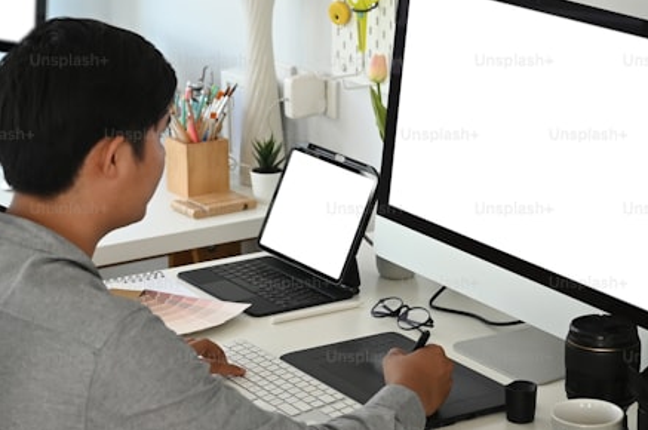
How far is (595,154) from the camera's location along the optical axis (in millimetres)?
2056

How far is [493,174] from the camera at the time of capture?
2219mm

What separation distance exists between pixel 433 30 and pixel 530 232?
312 millimetres

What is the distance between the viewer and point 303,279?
8.44 ft

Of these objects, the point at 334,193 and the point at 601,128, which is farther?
the point at 334,193

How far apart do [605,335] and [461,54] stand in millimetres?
448

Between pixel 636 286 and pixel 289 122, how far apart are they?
1140 millimetres

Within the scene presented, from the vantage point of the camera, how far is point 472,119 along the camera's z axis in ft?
7.35

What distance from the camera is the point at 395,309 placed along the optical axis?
2.46 m

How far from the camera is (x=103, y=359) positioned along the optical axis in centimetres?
165

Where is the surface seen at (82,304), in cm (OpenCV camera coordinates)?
(-24, 9, 167)

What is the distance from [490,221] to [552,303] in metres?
0.15

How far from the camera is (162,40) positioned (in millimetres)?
3364

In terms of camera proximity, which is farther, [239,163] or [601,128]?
[239,163]

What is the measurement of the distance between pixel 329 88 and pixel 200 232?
14.1 inches

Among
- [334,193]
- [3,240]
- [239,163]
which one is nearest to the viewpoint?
[3,240]

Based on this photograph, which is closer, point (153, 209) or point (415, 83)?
point (415, 83)

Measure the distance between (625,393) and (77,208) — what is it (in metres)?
0.69

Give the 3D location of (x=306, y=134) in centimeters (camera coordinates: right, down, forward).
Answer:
(-3, -14, 304)

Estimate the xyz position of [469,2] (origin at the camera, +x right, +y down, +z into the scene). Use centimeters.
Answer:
(19, -28, 222)

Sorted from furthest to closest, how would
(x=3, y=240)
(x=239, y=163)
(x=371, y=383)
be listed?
(x=239, y=163)
(x=371, y=383)
(x=3, y=240)

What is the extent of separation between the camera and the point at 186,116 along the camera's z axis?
2.87 m

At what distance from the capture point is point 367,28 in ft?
9.22
